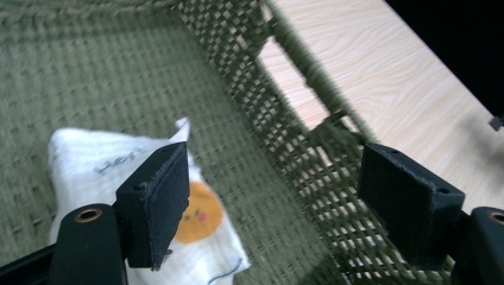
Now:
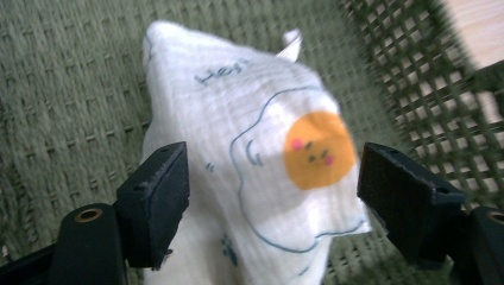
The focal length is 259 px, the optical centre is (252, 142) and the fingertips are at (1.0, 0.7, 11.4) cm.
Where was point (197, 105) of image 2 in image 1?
[94, 192]
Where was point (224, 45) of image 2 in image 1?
[121, 139]
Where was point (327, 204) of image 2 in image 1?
[212, 252]
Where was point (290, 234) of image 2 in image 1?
[179, 283]
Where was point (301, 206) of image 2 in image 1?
[186, 257]
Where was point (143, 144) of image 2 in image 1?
[50, 233]
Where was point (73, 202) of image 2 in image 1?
out of view
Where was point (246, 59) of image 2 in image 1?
[140, 148]
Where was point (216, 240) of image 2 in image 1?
out of view
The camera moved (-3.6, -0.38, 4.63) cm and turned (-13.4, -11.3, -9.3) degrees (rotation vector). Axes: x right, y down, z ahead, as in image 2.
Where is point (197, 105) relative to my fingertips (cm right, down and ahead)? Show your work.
Same point in image 1: (94, 192)
Lens distortion: small
Corrected for the turn = (94, 192) rotated by (13.4, 11.3, 9.3) degrees = (157, 109)
Shift in x = 157 - 197 = -40 px
Pixels from centre = 157 - 252 = -95 px
Depth = (focal length × move right - pixels from centre × move ahead) / shift = (259 × (-3.6) - (-95) × 4.63) / (-40) = (-932.4 - (-439.85)) / (-40) = -492.55 / (-40) = 12.3 cm
Right of the camera = (x - centre x) × depth / focal length = (197 - 252) × 12.3 / 259 = -2.6 cm
Down from the camera = (y - centre y) × depth / focal length = (105 - 142) × 12.3 / 259 = -1.8 cm
Offset = (right, down, depth) - fingertips = (-2.6, -1.8, 12.3) - (1.0, 0.7, 11.4) = (-3.6, -2.5, 0.9) cm
Between the fingers? no
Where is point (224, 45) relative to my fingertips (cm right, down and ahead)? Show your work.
Same point in image 1: (121, 139)
Lens distortion: small
Corrected for the turn = (121, 139) rotated by (13.4, 11.3, 9.3) degrees = (183, 63)
Shift in x = 183 - 224 = -41 px
Pixels from centre = 183 - 252 = -69 px
Depth = (focal length × move right - pixels from centre × move ahead) / shift = (259 × (-3.6) - (-69) × 4.63) / (-41) = (-932.4 - (-319.47)) / (-41) = -612.93 / (-41) = 14.9 cm
Right of the camera = (x - centre x) × depth / focal length = (224 - 252) × 14.9 / 259 = -1.6 cm
Down from the camera = (y - centre y) × depth / focal length = (45 - 142) × 14.9 / 259 = -5.6 cm
Offset = (right, down, depth) - fingertips = (-1.6, -5.6, 14.9) - (1.0, 0.7, 11.4) = (-2.6, -6.3, 3.5) cm
Between the fingers? no
